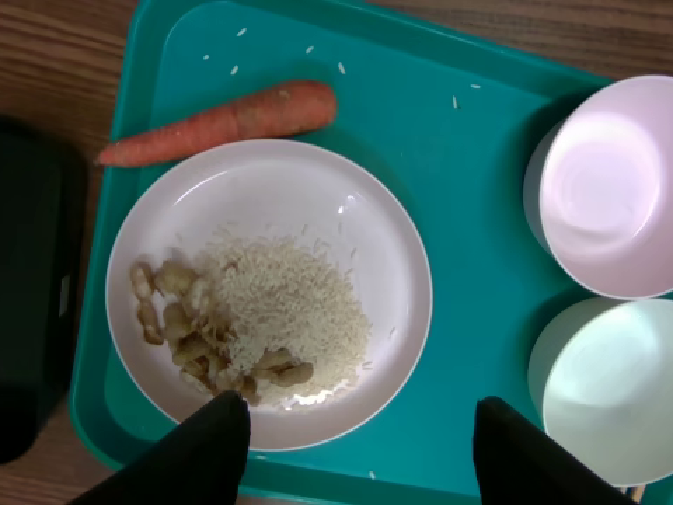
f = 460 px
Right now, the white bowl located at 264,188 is 19.0 centimetres from the gripper tips.
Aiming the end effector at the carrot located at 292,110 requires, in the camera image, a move up.
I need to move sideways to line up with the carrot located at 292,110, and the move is 3.6 centimetres left.
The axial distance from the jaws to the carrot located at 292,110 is 17.5 centimetres.
